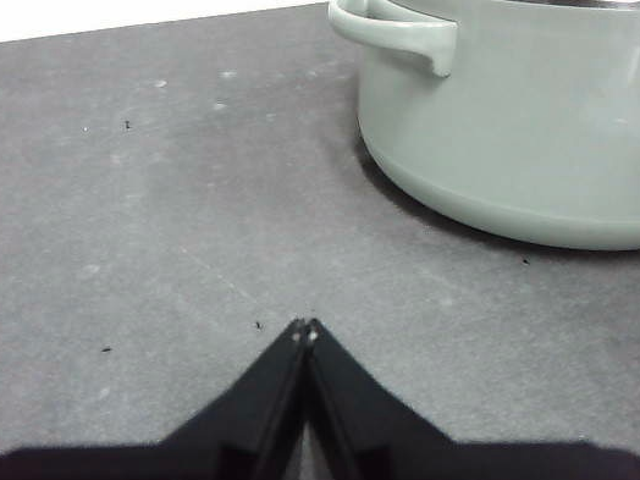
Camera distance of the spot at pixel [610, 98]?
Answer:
23.0 centimeters
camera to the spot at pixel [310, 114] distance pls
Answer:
45.1 centimeters
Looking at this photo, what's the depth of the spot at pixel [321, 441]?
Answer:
10.1 centimeters
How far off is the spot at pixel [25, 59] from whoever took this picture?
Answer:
58.6 centimeters
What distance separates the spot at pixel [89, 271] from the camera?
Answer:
30.7 centimeters
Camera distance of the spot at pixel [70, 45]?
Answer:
61.4 centimeters
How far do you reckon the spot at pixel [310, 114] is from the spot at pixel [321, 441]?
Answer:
37.7 centimeters
